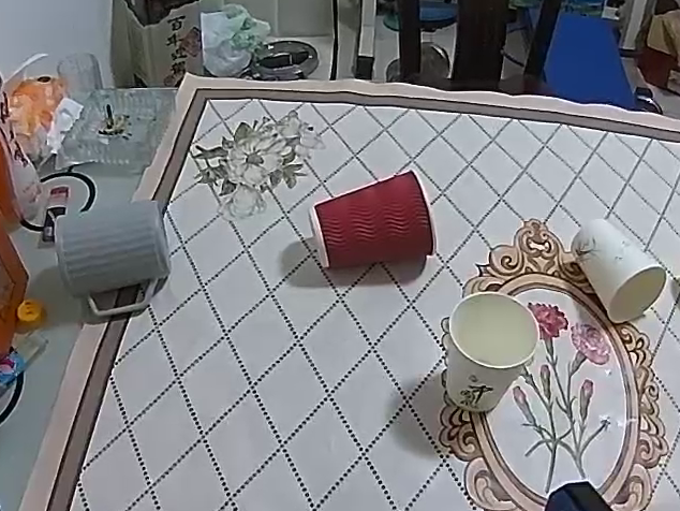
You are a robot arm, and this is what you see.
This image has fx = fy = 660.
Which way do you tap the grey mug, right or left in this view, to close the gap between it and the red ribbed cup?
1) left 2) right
2
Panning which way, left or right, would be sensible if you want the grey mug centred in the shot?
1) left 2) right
1
